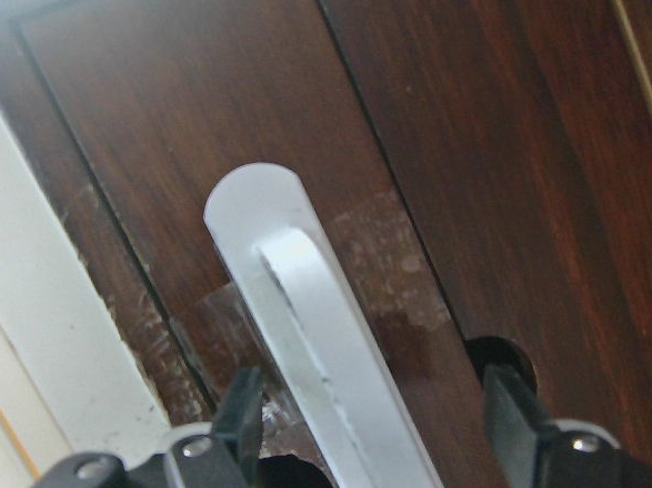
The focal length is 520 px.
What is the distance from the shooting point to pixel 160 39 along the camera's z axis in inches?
5.71

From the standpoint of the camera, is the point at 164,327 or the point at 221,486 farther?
the point at 164,327

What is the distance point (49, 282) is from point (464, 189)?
0.418 feet

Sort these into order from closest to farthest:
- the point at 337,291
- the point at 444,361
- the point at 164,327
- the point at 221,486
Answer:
the point at 221,486
the point at 337,291
the point at 164,327
the point at 444,361

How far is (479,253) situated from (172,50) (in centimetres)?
11.2

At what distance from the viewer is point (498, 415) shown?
13.8 centimetres

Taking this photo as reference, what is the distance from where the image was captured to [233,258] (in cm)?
14.8

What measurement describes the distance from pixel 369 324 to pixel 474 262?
0.134ft

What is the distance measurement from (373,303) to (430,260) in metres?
0.023

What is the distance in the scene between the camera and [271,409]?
15.5 cm

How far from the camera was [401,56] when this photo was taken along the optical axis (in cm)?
16.1

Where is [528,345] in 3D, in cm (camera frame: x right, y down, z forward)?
(6.9, 3.5, 17.5)

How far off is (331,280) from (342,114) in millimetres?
58

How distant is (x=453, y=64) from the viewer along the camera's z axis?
165 millimetres

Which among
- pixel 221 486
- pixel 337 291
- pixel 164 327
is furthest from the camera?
pixel 164 327

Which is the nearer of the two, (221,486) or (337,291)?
(221,486)

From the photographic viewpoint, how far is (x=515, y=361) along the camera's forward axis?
0.175 metres

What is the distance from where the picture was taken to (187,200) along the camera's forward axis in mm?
148

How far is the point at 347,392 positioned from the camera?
0.408ft

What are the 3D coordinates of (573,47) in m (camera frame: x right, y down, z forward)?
(0.083, -0.066, 0.174)

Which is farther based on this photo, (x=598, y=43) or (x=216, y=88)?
(x=598, y=43)

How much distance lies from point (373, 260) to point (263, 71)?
65mm

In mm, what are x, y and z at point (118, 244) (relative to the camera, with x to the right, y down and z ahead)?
(-57, 0, 144)
